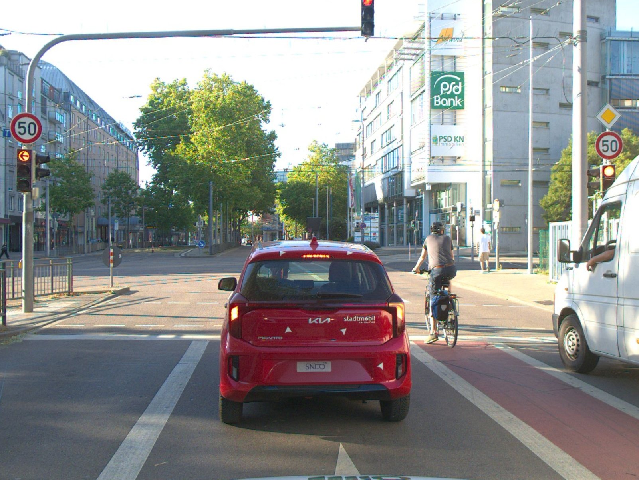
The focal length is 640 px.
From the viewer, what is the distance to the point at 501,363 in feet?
27.1

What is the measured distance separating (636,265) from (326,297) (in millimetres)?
3543

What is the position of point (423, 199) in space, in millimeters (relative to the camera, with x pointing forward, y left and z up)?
(75756, -12204, 4543)

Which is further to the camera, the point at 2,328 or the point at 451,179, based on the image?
the point at 451,179

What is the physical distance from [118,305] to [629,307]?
36.4 ft

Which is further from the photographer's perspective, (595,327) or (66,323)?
(66,323)

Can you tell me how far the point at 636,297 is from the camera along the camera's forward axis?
6591 millimetres

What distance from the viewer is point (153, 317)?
487 inches

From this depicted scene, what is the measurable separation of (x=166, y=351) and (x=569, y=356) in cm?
527

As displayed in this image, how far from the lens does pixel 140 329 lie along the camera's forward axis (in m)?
10.9

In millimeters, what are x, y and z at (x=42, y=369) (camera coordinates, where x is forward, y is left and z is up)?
(7516, 3208, -1424)

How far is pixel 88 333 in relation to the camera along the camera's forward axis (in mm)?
10249

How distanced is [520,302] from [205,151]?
4974 centimetres

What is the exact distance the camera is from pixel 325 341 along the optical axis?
5124mm

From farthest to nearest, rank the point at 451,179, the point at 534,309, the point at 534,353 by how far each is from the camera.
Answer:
the point at 451,179, the point at 534,309, the point at 534,353

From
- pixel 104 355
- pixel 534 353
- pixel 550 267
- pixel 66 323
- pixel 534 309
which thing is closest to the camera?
pixel 104 355

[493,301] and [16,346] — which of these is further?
[493,301]

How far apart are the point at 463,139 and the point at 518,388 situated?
62.4 meters

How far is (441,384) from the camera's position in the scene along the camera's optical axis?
272 inches

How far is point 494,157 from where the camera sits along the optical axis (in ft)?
204

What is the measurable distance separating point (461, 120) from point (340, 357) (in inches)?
2558

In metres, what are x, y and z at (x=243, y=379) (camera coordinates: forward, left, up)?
(4.95, 0.59, -1.02)

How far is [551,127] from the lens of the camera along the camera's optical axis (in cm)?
6346
